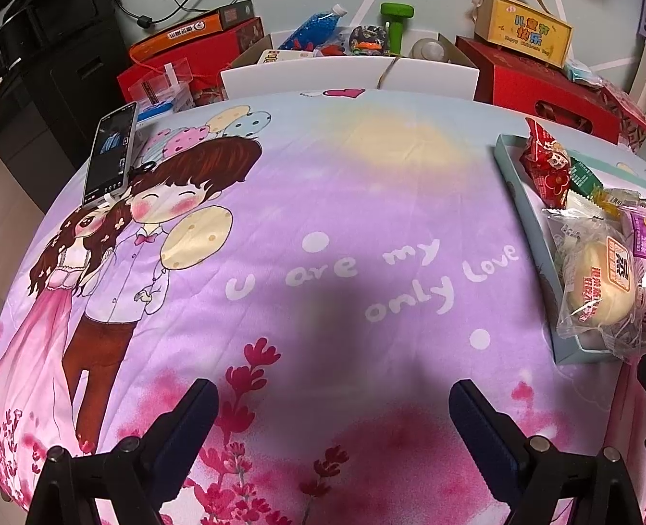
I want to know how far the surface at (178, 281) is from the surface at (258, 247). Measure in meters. Measured in 3D, the distance from the surface at (178, 281) to the surface at (258, 247) is 0.07 m.
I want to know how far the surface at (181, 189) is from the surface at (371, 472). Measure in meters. Measured in 3D, the distance from the surface at (181, 189) to the surface at (371, 472) is 0.28 m.
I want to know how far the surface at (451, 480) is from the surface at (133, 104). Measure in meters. Measured in 3D, the distance from the surface at (451, 480) to the surface at (133, 104) is 0.54 m.
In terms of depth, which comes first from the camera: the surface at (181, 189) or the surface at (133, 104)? Measured from the camera, the closer of the surface at (181, 189) and the surface at (133, 104) is the surface at (181, 189).
